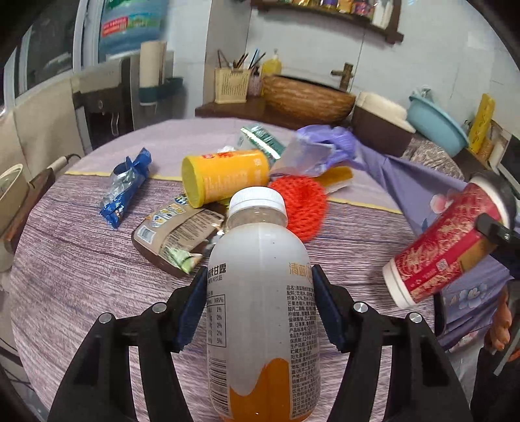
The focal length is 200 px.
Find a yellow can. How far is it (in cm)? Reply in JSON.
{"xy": [212, 178], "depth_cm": 23.5}
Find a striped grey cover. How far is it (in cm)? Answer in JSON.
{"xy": [101, 279], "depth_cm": 17.2}
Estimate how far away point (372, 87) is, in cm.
75.4
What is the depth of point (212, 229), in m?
0.232
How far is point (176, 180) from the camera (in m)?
0.314
